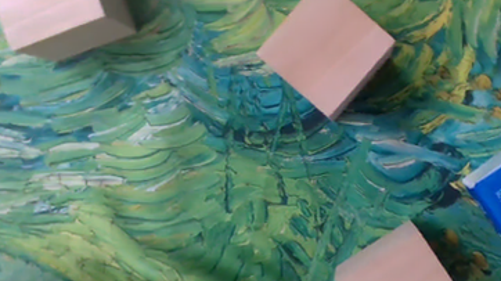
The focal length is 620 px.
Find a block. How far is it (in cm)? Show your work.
Position in the image: (327, 49)
Opposite edges: (288, 15), (365, 82)
Apparent span = sqrt((365 - 288)^2 + (82 - 15)^2) = 102 px
Actual span: about 6.1 cm
Depth = focal length * actual span / apparent span = 620 * 6.1 / 102 = 37.1 cm
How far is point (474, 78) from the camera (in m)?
0.426
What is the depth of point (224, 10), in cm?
42.8
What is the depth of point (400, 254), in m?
0.371
